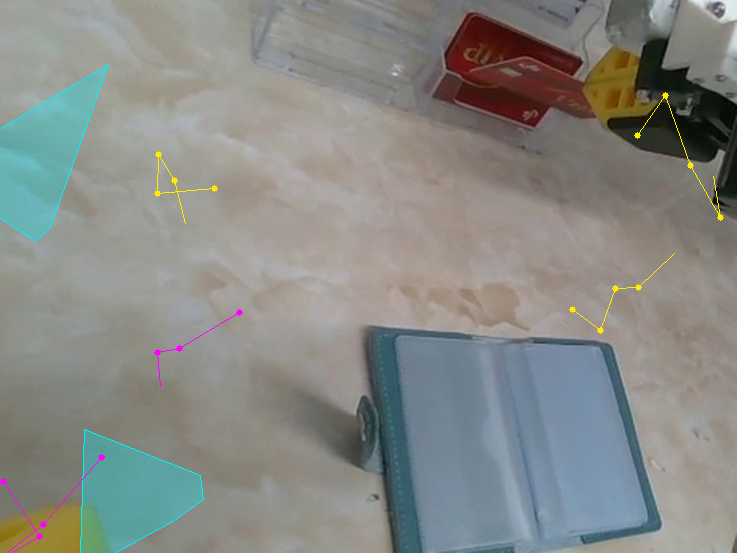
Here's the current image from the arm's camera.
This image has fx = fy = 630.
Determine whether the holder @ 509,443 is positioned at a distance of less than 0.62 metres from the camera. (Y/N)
Y
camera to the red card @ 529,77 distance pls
about 0.363 metres
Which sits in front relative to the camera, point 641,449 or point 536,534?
point 536,534
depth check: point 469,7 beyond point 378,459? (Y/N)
Y
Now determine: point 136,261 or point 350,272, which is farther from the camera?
point 350,272
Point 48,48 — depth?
about 0.277 metres
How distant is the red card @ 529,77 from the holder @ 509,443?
about 0.210 metres
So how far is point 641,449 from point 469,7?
about 0.266 metres
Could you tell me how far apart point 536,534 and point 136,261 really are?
about 0.202 metres
